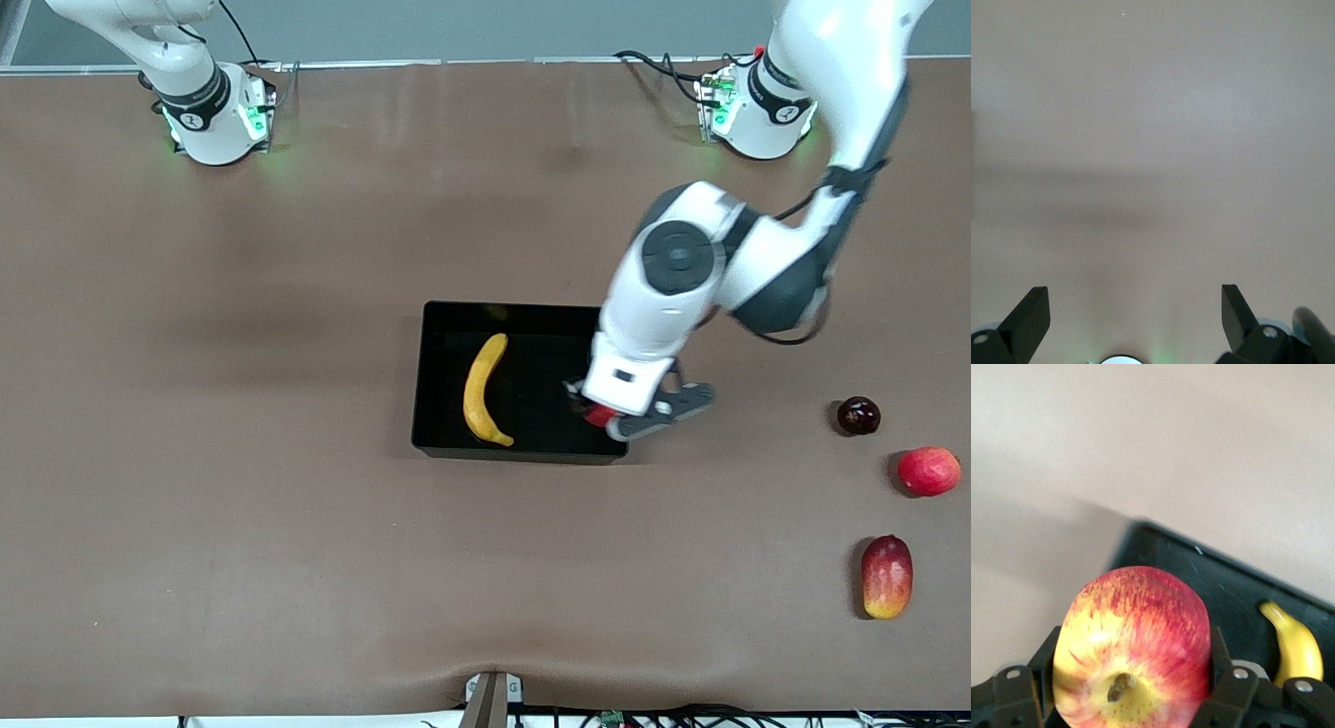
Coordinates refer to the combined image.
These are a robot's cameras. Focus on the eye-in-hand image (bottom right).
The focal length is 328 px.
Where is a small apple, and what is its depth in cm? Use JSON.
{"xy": [1134, 649], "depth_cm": 11.4}
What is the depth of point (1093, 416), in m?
0.333
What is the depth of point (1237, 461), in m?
0.344
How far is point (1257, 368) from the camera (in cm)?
33.6
